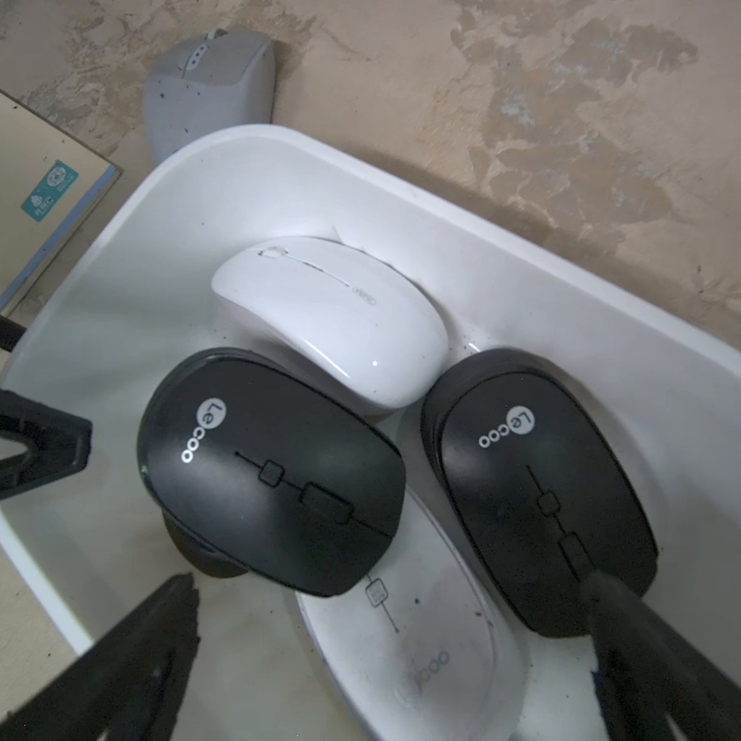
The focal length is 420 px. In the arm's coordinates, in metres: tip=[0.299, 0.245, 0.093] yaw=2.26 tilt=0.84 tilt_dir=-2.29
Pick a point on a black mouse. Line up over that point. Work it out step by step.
Black mouse: at (272, 477)
Spot straight below the gripper: (419, 581)
Gap right in the picture ≈ -0.043 m
Gap up in the picture ≈ 0.029 m
Picture right, in the arm's axes = (cos(yaw), sin(yaw)) = (cos(2.26), sin(2.26)) = (-0.636, 0.772)
Picture up, in the arm's axes = (-sin(yaw), cos(yaw)) = (-0.772, -0.636)
Move = gap right * picture right + gap up * picture up = -0.043 * (-0.636, 0.772) + 0.029 * (-0.772, -0.636) = (0.005, -0.052) m
Goal = tip + move = (0.299, 0.245) + (0.005, -0.052) = (0.304, 0.193) m
Distance to move = sqrt(0.005^2 + (-0.052)^2) = 0.052 m
Lined up before the move (within 0.02 m)? 0.052 >= 0.02, so no
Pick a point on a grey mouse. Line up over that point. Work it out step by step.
Grey mouse: at (210, 83)
Spot straight below the gripper: (419, 581)
Gap right in the picture ≈ -0.108 m
Gap up in the picture ≈ 0.224 m
Picture right, in the arm's axes = (cos(yaw), sin(yaw)) = (cos(2.26), sin(2.26)) = (-0.636, 0.772)
Picture up, in the arm's axes = (-sin(yaw), cos(yaw)) = (-0.772, -0.636)
Move = gap right * picture right + gap up * picture up = -0.108 * (-0.636, 0.772) + 0.224 * (-0.772, -0.636) = (-0.104, -0.226) m
Goal = tip + move = (0.299, 0.245) + (-0.104, -0.226) = (0.195, 0.019) m
Distance to move = sqrt((-0.104)^2 + (-0.226)^2) = 0.249 m
Lined up before the move (within 0.02 m)? 0.249 >= 0.02, so no
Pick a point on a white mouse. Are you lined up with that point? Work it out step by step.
White mouse: at (330, 299)
Spot straight below the gripper: (419, 581)
Gap right in the picture ≈ -0.033 m
Gap up in the picture ≈ 0.096 m
Picture right, in the arm's axes = (cos(yaw), sin(yaw)) = (cos(2.26), sin(2.26)) = (-0.636, 0.772)
Picture up, in the arm's axes = (-sin(yaw), cos(yaw)) = (-0.772, -0.636)
Move = gap right * picture right + gap up * picture up = -0.033 * (-0.636, 0.772) + 0.096 * (-0.772, -0.636) = (-0.053, -0.087) m
Goal = tip + move = (0.299, 0.245) + (-0.053, -0.087) = (0.246, 0.158) m
Distance to move = sqrt((-0.053)^2 + (-0.087)^2) = 0.102 m
Lined up (within 0.02 m)? 0.102 >= 0.02, so no
